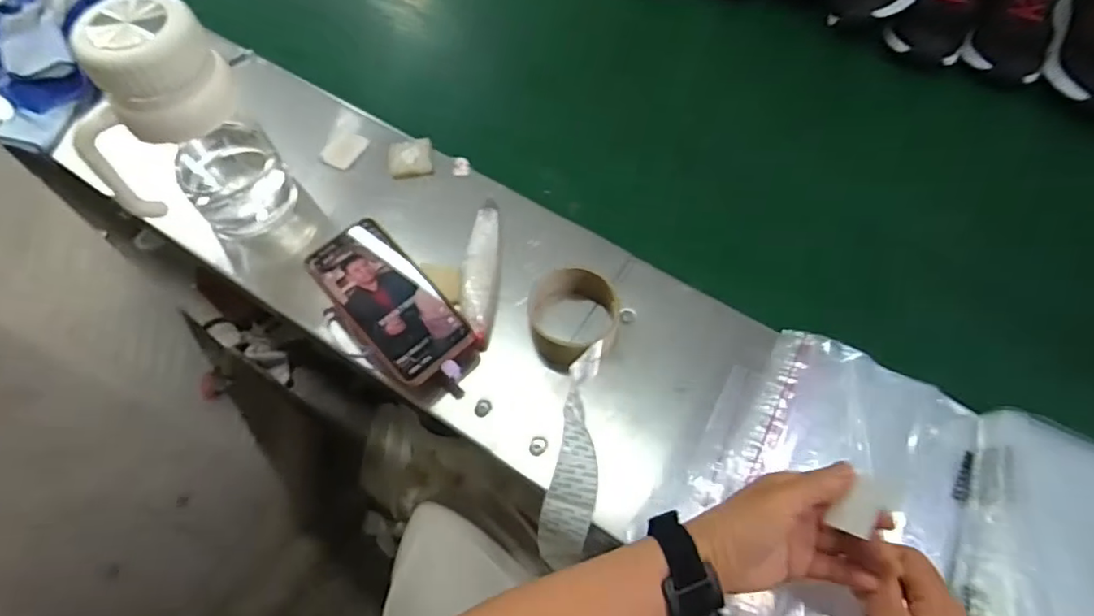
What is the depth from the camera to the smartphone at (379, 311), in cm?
53.5
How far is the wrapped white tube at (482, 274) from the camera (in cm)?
57.8
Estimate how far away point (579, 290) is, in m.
0.529
